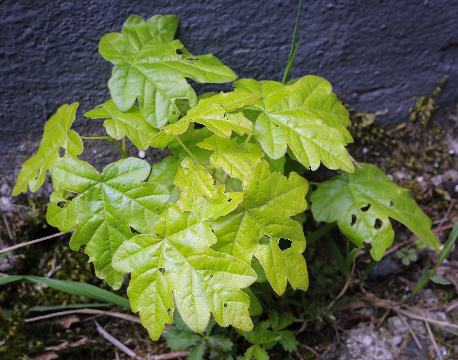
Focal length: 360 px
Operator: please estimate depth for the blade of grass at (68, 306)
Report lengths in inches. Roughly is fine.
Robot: That's 12 inches.
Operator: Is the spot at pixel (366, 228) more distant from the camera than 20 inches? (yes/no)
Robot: No.
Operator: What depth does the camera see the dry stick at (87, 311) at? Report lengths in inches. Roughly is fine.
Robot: Depth: 12 inches.
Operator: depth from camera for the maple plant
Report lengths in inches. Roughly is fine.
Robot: 8 inches, roughly.
